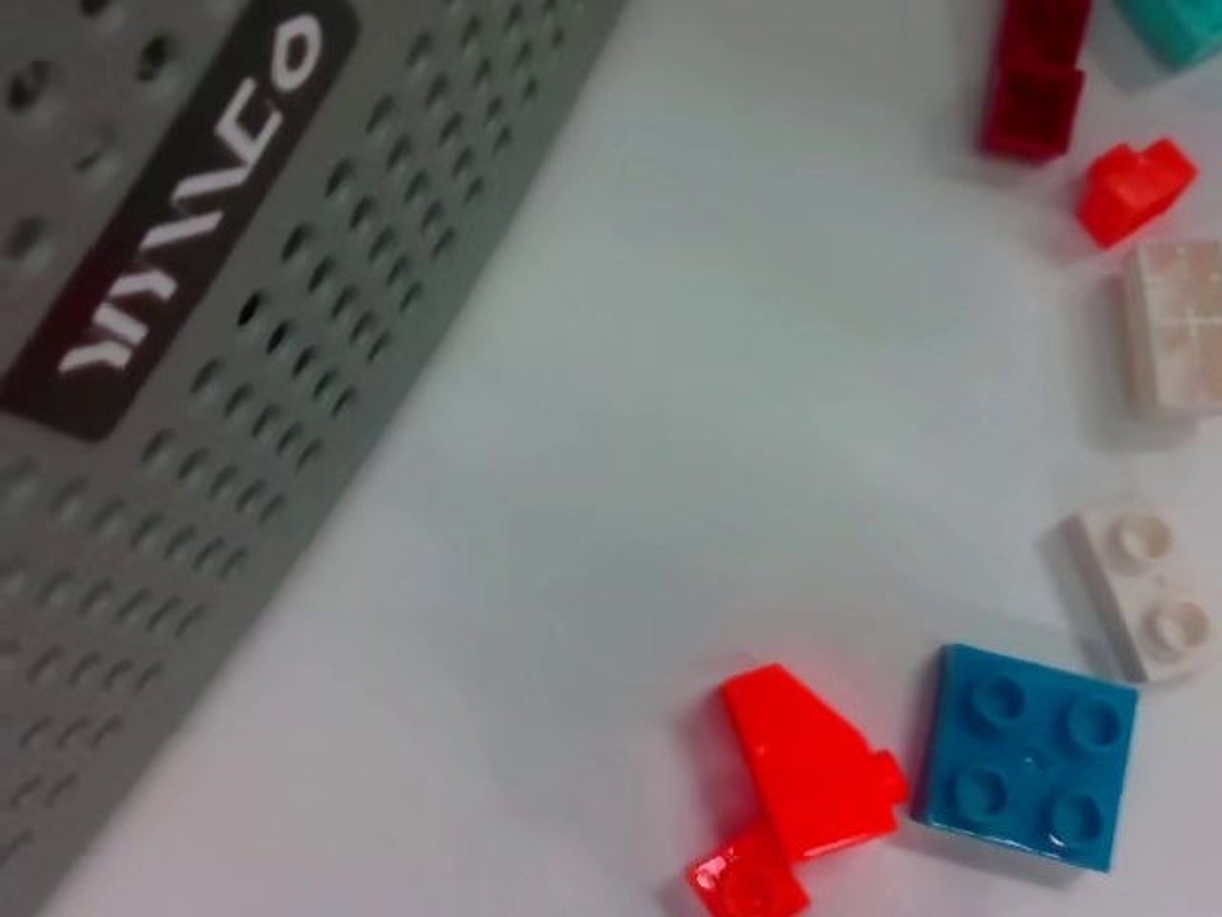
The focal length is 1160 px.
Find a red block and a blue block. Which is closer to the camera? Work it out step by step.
Red block: at (1135, 190), depth ≈ 21.8 cm
Blue block: at (1028, 744), depth ≈ 19.7 cm
Comparison: 19.7 < 21.8
Closer to the camera: blue block
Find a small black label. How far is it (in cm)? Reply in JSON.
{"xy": [163, 249], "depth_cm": 12.3}
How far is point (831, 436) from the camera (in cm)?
22.0
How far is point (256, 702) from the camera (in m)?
0.213
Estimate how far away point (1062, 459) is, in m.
0.218
